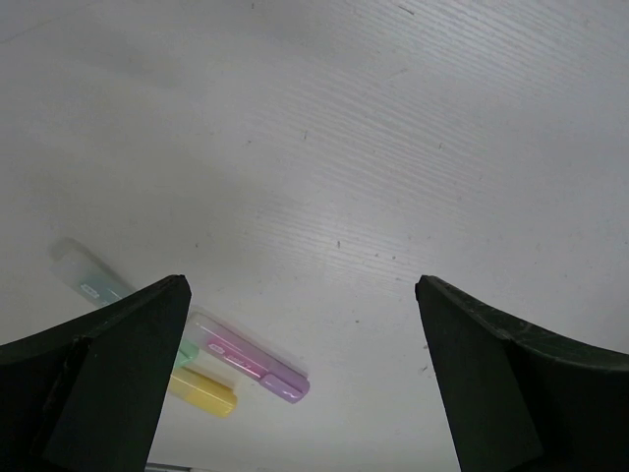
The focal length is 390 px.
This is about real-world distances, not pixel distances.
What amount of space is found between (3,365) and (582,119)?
309mm

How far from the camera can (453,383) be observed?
11.4cm

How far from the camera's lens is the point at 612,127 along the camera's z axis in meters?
0.253

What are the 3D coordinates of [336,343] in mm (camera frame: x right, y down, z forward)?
(16, 84, 317)

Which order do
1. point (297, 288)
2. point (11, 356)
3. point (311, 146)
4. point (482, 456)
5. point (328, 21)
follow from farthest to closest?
point (297, 288) > point (311, 146) > point (328, 21) > point (482, 456) > point (11, 356)

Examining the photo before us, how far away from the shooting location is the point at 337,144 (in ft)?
0.785

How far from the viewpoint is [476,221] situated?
27.6cm

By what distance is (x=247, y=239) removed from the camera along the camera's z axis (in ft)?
0.865

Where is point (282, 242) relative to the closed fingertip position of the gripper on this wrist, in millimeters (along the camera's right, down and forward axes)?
(-18, -16, 118)

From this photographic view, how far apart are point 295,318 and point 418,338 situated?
108mm

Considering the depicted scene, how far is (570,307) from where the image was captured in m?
0.326

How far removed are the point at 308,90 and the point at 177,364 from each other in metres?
0.215

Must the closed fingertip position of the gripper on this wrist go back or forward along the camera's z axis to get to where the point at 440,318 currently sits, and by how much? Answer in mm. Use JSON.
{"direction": "back", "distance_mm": 25}

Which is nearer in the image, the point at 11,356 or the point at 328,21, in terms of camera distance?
the point at 11,356

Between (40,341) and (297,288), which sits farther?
(297,288)

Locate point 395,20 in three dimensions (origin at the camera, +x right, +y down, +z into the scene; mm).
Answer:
(43, -122, 210)

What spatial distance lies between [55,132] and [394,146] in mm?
201

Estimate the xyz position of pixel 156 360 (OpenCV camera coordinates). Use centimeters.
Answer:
(-5.1, 3.8, 12.1)

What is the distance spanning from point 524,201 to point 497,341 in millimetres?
222

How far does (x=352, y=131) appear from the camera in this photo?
237mm

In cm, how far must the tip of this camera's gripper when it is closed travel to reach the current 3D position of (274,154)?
11.5

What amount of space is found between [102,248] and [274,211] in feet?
0.385

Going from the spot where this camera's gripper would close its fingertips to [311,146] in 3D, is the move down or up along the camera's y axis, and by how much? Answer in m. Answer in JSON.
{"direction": "up", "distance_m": 0.075}

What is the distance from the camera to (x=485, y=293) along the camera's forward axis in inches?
12.15

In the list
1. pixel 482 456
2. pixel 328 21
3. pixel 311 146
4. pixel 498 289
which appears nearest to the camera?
pixel 482 456

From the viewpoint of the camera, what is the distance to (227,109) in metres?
0.223
